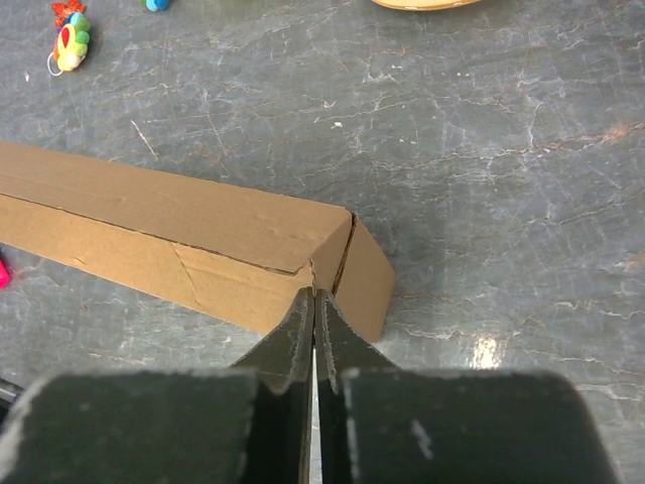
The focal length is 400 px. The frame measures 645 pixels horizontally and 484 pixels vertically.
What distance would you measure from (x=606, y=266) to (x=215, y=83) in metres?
0.41

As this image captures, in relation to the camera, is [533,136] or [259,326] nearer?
[259,326]

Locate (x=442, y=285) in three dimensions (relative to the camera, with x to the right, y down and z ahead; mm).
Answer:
(102, 36, 330)

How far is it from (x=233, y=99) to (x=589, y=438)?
0.44 metres

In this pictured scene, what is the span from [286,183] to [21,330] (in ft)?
1.21

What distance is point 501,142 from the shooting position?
1.091 feet

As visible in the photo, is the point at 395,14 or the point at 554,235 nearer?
the point at 554,235

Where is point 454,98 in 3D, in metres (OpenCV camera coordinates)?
(0.119, -0.129, 0.350)

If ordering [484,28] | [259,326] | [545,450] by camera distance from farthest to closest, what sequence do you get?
[484,28]
[259,326]
[545,450]

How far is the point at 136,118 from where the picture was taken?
0.46 metres

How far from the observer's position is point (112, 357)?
1.374 feet

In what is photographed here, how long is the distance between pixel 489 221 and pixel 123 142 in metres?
0.41

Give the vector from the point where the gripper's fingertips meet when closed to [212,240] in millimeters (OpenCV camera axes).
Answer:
(-43, -22, 14)

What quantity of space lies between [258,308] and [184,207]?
0.208 ft

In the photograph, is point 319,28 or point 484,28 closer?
point 484,28

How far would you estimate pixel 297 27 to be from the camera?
40.9 centimetres

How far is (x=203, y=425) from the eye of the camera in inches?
1.22

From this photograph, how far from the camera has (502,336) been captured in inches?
12.25

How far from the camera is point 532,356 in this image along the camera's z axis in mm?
303

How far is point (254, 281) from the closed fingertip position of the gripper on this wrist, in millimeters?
25

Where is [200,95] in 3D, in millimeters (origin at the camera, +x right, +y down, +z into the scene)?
(-134, -164, 435)

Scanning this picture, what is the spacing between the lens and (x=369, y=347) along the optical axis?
0.296 ft

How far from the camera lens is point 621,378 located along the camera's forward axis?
28.4 cm

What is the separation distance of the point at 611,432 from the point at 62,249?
38.0 cm

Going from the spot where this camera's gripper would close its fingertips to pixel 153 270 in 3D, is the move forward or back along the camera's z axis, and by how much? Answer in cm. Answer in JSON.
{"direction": "forward", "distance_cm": 3.2}

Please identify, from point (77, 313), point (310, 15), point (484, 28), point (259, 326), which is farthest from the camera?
point (77, 313)

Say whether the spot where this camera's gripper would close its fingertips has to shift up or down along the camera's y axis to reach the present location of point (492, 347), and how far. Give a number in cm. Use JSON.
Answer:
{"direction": "down", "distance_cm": 6.2}
